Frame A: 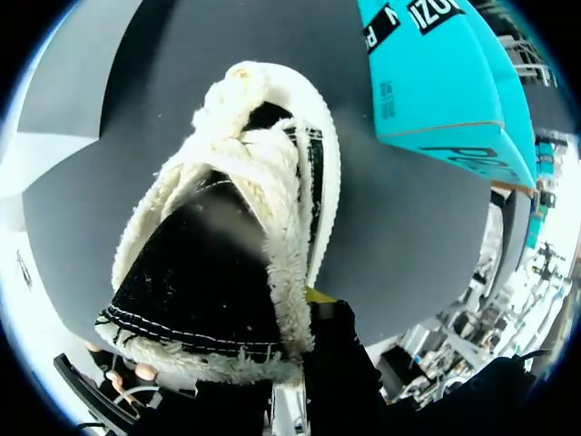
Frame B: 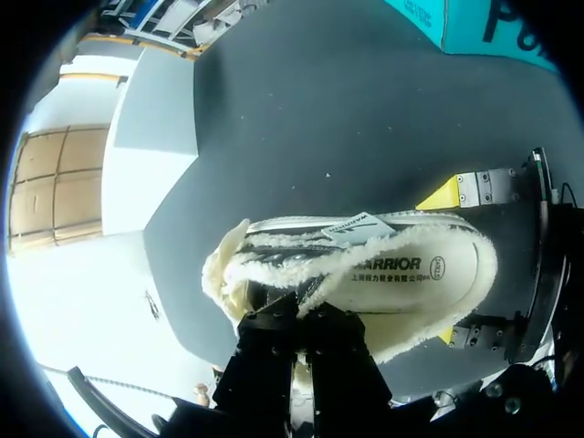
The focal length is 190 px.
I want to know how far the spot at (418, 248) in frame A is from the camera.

10.1in.

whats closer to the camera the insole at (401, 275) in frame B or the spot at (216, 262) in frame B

It's the insole at (401, 275) in frame B.

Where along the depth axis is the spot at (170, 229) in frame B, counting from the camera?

Roughly 12.4in from the viewpoint.

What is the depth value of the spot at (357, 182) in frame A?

Estimated at 8.2in.

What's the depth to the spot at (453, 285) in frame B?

3.7in.

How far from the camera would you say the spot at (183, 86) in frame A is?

That's 5.8in.

